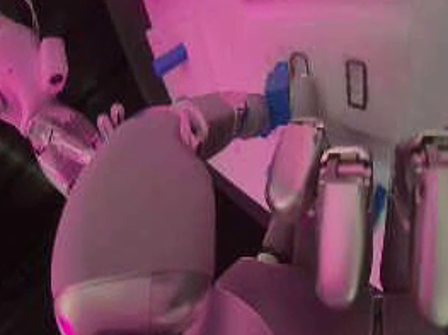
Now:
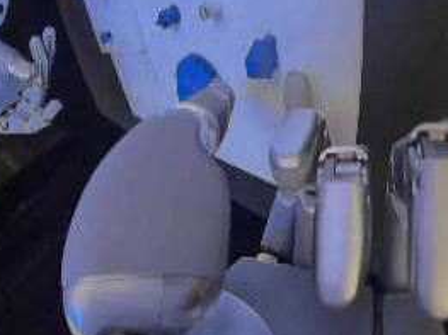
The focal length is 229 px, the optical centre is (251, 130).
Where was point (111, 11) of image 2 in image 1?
[189, 82]
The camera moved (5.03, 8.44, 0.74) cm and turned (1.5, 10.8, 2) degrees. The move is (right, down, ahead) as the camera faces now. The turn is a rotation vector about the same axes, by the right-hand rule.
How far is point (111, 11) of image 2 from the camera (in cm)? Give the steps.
Same point in image 1: (189, 82)
Lens distortion: too large to triangulate
Estimated depth ≈ 24.4 cm
